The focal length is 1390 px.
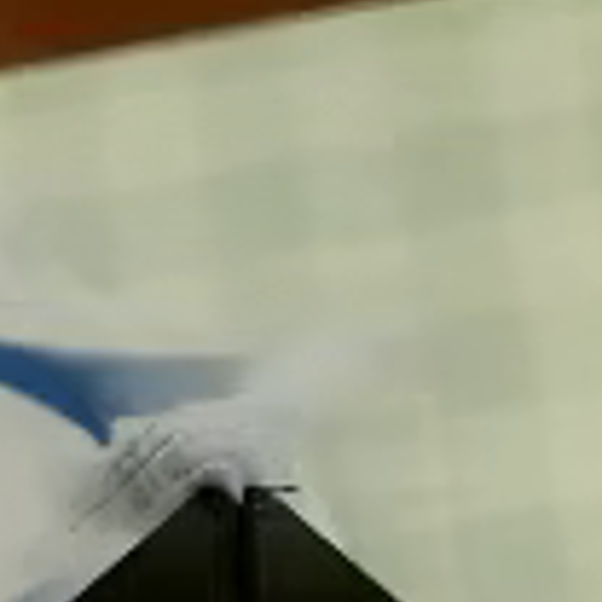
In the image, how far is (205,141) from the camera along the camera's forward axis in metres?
0.58

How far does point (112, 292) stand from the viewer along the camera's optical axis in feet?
1.84

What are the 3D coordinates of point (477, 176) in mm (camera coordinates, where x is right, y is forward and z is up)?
(72, 568, 51)

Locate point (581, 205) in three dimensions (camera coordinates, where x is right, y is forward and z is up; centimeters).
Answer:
(11.2, 56.2, 3.8)

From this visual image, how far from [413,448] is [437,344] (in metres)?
0.04

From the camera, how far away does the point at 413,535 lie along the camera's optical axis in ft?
1.75

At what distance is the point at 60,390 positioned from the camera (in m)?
0.55

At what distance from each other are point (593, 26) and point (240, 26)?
0.15 metres

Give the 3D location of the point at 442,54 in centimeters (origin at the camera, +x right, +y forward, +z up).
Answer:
(5.9, 58.5, 10.3)

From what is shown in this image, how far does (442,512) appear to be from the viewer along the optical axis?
0.54 metres

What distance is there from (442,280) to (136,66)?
159mm

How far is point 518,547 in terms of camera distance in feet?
1.74

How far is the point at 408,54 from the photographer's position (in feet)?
1.92

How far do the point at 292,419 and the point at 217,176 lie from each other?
106 mm

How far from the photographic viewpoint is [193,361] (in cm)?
55.2

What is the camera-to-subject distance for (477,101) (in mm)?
578

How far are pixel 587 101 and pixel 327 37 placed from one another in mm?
111

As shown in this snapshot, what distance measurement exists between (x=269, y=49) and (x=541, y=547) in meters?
0.23
